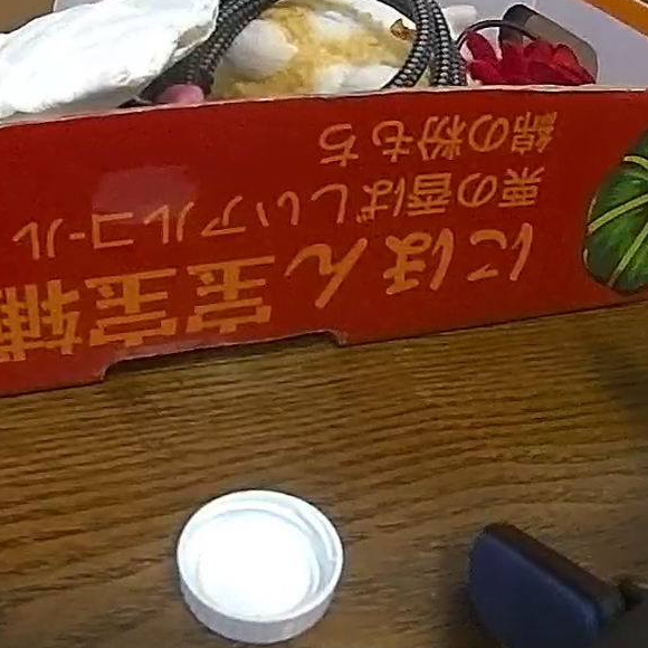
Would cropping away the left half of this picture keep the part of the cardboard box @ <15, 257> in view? no
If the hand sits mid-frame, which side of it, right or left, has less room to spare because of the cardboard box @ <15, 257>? left
